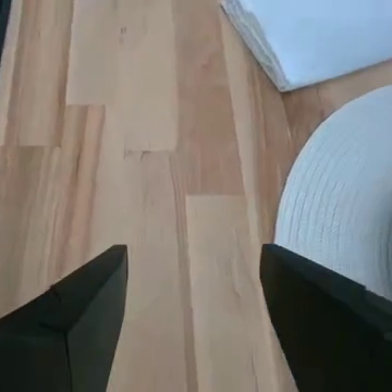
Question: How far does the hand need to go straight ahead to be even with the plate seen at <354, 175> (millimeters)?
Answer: 160mm

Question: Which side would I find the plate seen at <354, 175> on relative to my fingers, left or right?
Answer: Right

